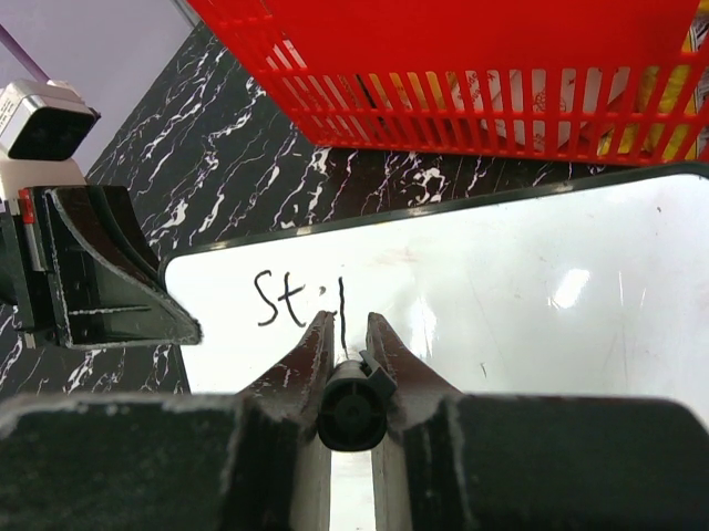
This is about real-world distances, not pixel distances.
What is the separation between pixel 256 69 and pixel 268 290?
228mm

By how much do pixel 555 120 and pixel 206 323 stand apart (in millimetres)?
279

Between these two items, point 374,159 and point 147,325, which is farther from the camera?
point 374,159

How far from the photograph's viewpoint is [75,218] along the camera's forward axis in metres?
0.255

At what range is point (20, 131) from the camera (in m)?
0.242

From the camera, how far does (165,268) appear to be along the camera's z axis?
26.9 centimetres

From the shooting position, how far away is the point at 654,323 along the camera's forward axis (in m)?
0.188

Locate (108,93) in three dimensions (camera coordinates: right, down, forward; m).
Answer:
(-0.392, -0.277, 0.671)

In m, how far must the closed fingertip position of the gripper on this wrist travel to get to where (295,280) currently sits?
0.103

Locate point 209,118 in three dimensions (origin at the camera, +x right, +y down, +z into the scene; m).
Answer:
(-0.204, -0.207, 0.590)

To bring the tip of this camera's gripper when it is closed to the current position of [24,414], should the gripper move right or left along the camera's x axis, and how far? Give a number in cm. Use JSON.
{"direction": "left", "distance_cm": 2.4}

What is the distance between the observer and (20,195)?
0.817 feet

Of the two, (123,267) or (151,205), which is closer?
(123,267)

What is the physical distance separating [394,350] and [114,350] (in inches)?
17.27

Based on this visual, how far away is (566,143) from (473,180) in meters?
0.080

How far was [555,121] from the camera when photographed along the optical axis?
312mm

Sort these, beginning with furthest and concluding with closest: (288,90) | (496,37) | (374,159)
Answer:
1. (374,159)
2. (288,90)
3. (496,37)

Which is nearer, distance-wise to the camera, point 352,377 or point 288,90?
point 352,377

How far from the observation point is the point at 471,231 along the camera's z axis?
211 millimetres

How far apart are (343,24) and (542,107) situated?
0.152 metres

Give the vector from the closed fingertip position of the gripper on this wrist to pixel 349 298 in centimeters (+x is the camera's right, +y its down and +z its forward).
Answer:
(-0.3, -0.5, 8.3)

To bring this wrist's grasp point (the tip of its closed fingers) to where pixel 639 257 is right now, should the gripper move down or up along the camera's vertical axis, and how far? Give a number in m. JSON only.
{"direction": "up", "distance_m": 0.025}

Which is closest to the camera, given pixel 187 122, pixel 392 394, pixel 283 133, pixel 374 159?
pixel 392 394

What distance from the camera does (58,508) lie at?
29 millimetres

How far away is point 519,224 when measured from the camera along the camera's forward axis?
0.669ft

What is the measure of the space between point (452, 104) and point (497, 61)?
0.057 meters

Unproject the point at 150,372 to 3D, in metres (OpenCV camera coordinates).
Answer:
(-0.203, 0.099, 0.420)
